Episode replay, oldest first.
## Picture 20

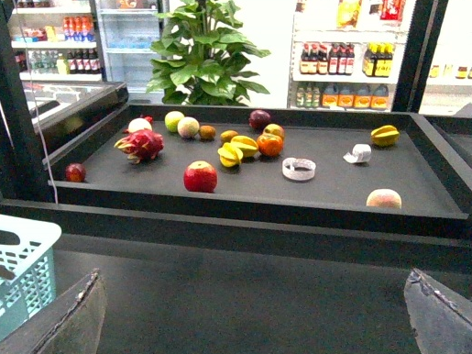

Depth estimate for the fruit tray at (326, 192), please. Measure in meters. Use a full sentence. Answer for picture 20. The fruit tray at (326, 192) lies at roughly 1.02 meters from the camera.
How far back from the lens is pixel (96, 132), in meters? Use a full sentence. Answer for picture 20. The range from the camera to pixel (96, 132) is 1.27 meters.
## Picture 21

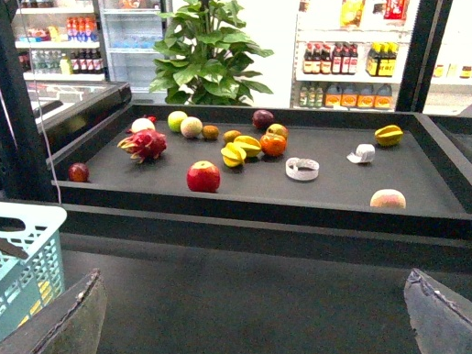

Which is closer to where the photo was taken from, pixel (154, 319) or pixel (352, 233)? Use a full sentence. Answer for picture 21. Pixel (154, 319) and pixel (352, 233) differ in depth, and the closer of them is pixel (154, 319).
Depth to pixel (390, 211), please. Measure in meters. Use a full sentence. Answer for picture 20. The range from the camera to pixel (390, 211) is 0.83 meters.
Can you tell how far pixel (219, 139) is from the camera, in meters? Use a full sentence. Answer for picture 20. Relative to the camera, pixel (219, 139) sits at a depth of 1.38 meters.
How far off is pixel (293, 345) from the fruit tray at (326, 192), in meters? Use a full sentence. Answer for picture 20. The estimated distance from pixel (293, 345) to the fruit tray at (326, 192) is 0.52 meters.
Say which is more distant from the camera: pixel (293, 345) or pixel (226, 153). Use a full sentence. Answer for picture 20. Between pixel (293, 345) and pixel (226, 153), the greater distance from the camera belongs to pixel (226, 153).
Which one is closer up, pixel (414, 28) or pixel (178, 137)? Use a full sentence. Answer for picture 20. Of pixel (414, 28) and pixel (178, 137), the camera is closer to pixel (178, 137).
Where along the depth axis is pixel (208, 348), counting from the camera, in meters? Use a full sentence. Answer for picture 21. The scene depth at pixel (208, 348) is 0.58 meters.
